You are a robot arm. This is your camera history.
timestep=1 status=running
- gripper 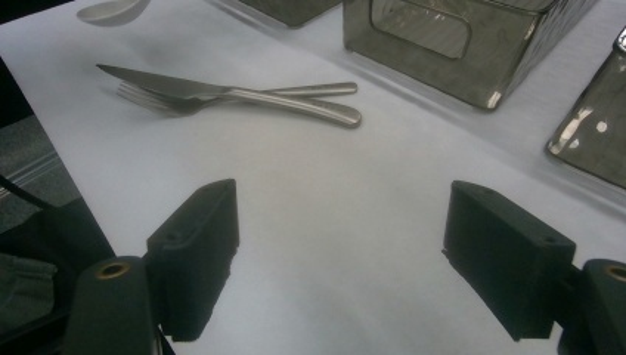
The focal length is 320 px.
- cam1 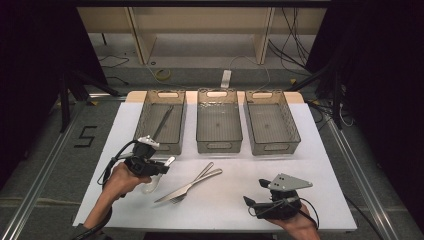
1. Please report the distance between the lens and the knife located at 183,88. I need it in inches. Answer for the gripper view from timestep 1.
Roughly 10.4 inches.
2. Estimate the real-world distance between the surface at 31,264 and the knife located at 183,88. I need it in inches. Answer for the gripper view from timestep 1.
They're about 6.9 inches apart.
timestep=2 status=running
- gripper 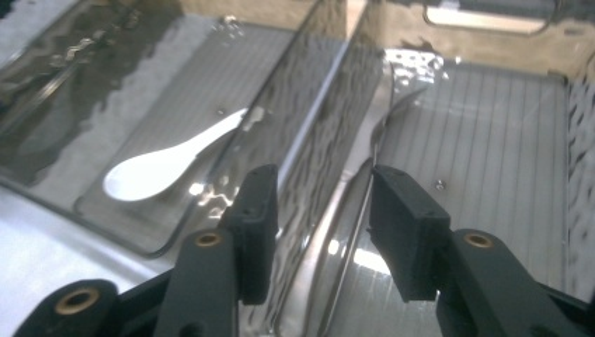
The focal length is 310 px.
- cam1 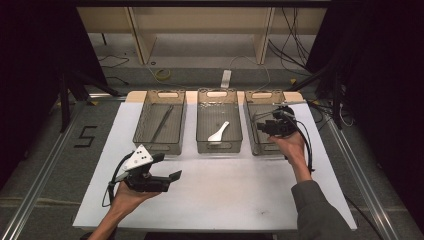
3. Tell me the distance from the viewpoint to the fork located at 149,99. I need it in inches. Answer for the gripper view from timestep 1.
That's 10.9 inches.
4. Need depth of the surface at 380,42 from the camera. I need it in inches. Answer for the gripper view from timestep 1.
Looks like 10.7 inches.
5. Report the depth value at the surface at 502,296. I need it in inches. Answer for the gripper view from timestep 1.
3.0 inches.
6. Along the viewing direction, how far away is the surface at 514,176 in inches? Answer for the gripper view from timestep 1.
Roughly 8.2 inches from the viewpoint.
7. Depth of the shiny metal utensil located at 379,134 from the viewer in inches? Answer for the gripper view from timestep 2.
About 9.3 inches.
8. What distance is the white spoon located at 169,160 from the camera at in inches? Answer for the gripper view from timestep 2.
The camera is 9.4 inches from the white spoon located at 169,160.
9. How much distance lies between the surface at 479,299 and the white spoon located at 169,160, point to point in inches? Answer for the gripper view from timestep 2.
It comes to 9.1 inches.
